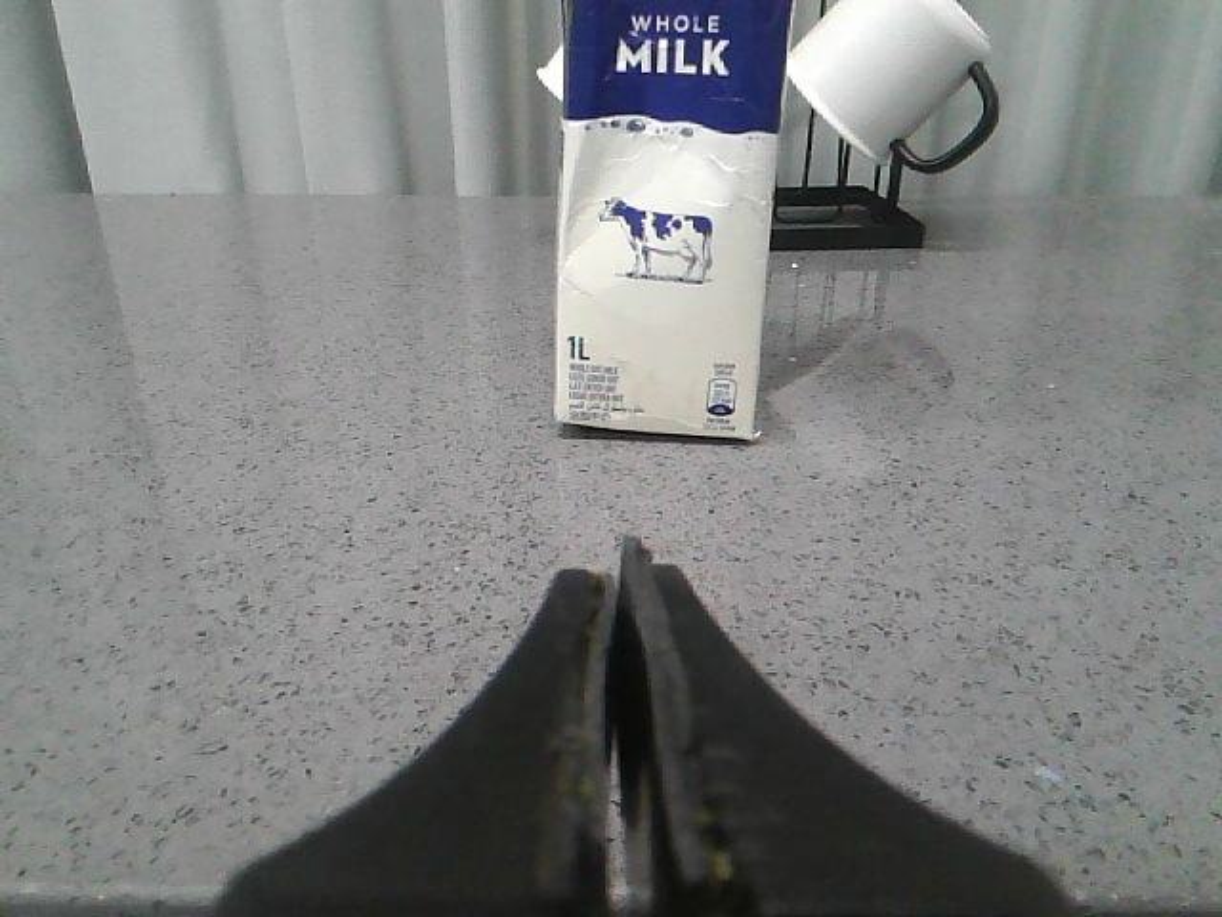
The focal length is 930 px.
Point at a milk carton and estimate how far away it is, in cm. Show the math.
Location: (673, 81)
Opposite edges: (560, 205), (769, 220)
Apparent size = sqrt((769 - 560)**2 + (220 - 205)**2) = 210 px
Real size ~ 7.1 cm
Depth = focal length * real size / apparent size = 930 * 7.1 / 210 = 31.4 cm
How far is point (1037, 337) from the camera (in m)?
0.45
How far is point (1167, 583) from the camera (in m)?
0.27
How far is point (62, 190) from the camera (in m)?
0.79
